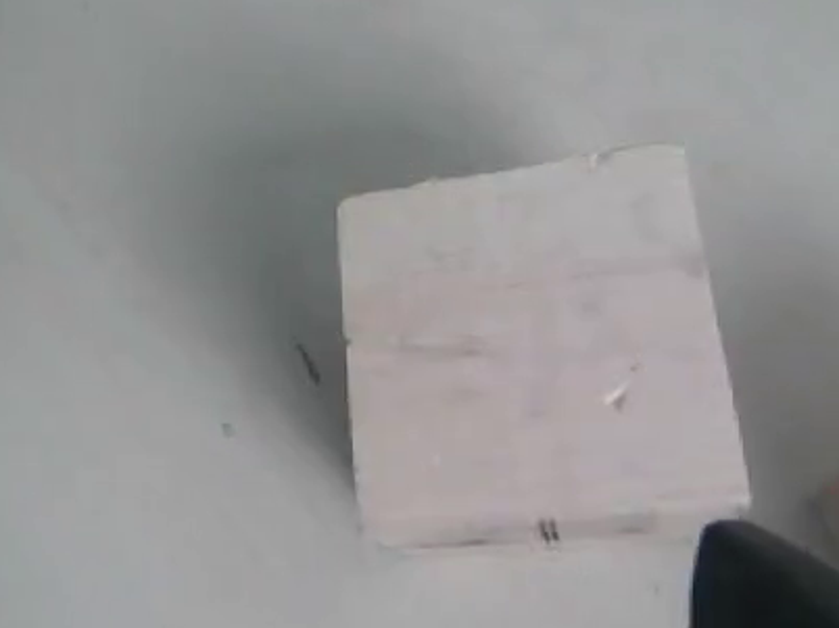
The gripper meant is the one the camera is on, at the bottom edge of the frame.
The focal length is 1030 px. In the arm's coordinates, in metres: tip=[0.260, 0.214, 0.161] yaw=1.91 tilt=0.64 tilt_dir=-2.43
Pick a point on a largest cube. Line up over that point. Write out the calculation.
Largest cube: pixel (543, 387)
Spot straight below the gripper: (460, 591)
Gap right in the picture ≈ 0.026 m
Gap up in the picture ≈ 0.044 m
Picture right, in the arm's axes = (cos(yaw), sin(yaw)) = (cos(1.91), sin(1.91)) = (-0.333, 0.943)
Picture up, in the arm's axes = (-sin(yaw), cos(yaw)) = (-0.943, -0.333)
Move = gap right * picture right + gap up * picture up = 0.026 * (-0.333, 0.943) + 0.044 * (-0.943, -0.333) = (-0.050, 0.010) m
Goal = tip + move = (0.260, 0.214) + (-0.050, 0.010) = (0.210, 0.224) m
Length of the move = sqrt((-0.050)^2 + 0.010^2) = 0.051 m
Lined up before the move (within 0.02 m)? 0.051 >= 0.02, so no
